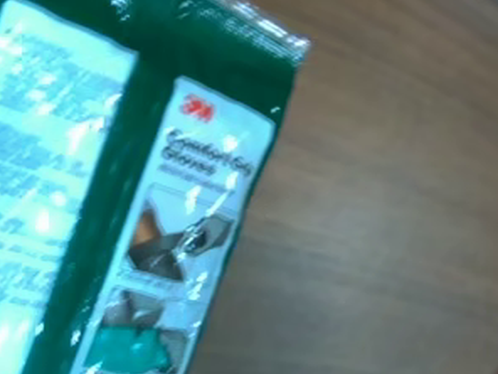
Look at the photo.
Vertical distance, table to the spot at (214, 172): 0.017 m
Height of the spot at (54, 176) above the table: 0.015 m
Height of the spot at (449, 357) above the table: 0.000 m
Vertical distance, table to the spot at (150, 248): 0.018 m
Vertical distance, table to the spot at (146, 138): 0.018 m
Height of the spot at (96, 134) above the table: 0.017 m
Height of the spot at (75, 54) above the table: 0.016 m
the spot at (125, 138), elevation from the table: 0.018 m
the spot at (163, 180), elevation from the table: 0.018 m
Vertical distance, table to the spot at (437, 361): 0.000 m
